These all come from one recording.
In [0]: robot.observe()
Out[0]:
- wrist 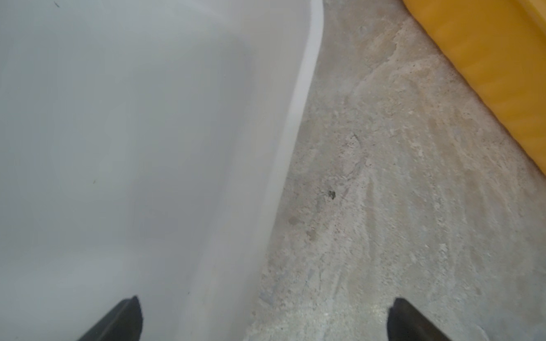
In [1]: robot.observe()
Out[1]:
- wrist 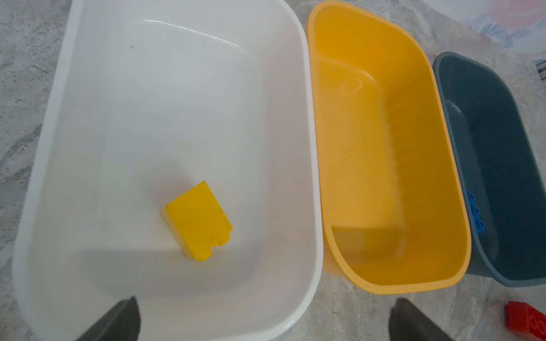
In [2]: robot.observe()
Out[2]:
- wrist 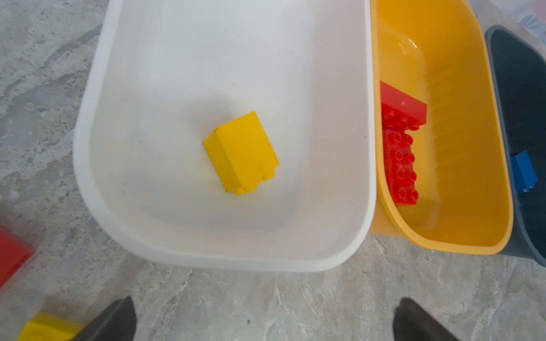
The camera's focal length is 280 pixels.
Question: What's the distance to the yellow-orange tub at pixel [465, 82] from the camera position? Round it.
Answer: 0.30 meters.

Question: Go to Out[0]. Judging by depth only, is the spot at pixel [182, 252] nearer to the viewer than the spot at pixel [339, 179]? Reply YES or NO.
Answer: YES.

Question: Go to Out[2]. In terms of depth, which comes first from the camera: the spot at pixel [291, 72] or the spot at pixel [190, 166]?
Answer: The spot at pixel [190, 166].

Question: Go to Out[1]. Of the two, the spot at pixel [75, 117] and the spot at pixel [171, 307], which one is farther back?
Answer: The spot at pixel [171, 307].

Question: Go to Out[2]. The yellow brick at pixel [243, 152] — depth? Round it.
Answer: 0.17 meters.

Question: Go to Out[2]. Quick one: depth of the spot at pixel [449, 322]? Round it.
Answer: 0.29 meters.

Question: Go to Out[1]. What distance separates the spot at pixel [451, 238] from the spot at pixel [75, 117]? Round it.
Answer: 0.32 meters.

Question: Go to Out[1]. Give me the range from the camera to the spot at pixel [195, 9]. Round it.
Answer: 0.23 meters.

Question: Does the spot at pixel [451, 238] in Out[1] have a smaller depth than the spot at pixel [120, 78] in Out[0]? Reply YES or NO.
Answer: NO.

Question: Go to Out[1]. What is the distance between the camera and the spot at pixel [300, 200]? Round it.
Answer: 0.21 meters.

